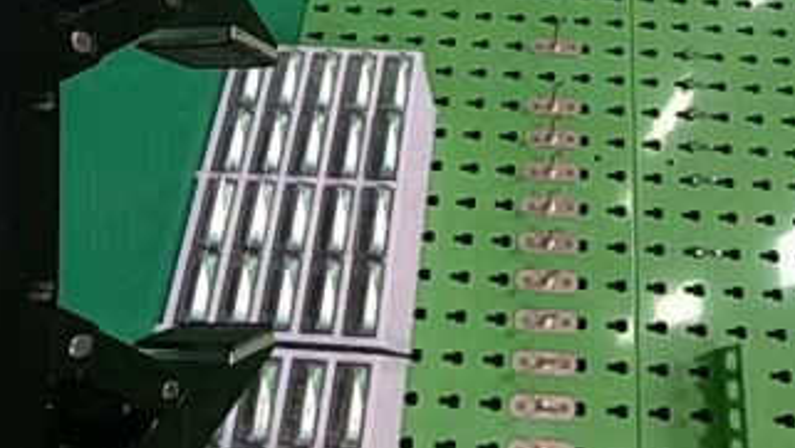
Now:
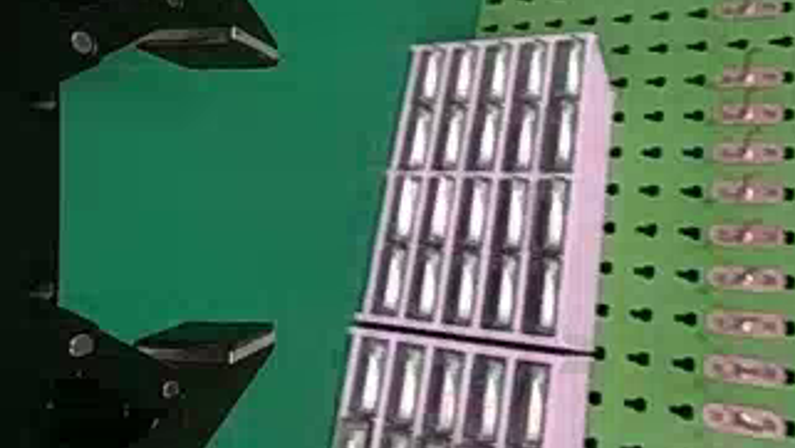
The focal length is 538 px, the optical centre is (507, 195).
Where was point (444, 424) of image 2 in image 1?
[258, 433]
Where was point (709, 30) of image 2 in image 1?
[523, 62]
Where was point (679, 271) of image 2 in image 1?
[491, 275]
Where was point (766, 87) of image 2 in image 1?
[568, 116]
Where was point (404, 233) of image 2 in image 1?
[217, 238]
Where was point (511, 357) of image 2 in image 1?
[331, 360]
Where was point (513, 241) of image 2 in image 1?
[337, 245]
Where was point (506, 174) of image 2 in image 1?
[331, 180]
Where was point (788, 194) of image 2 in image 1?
[583, 209]
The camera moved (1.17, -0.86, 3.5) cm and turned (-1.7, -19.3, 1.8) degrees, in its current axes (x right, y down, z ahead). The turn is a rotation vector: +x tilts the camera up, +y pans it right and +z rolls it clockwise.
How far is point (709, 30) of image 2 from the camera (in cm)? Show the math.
In image 1: (523, 62)
Lens distortion: small
Corrected for the turn = (523, 62) rotated by (1.7, 19.3, -1.8) degrees = (710, 31)
Parallax in x = 710 - 709 = 1 px, too small to triangulate
Depth ≈ 69.6 cm
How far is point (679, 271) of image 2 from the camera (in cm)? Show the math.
In image 1: (491, 275)
Lens distortion: small
Corrected for the turn = (491, 275) rotated by (1.7, 19.3, -1.8) degrees = (680, 260)
Parallax in y = 260 - 271 = -11 px
Pixels from centre = 260 - 195 = 65 px
Depth = (focal length · move down - pixels from centre · move ahead) / parallax = (538 · (-0.86) - 65 · 3.5) / (-11) = (-462.68 - 227.5) / (-11) = -690.18 / (-11) = 62.7 cm
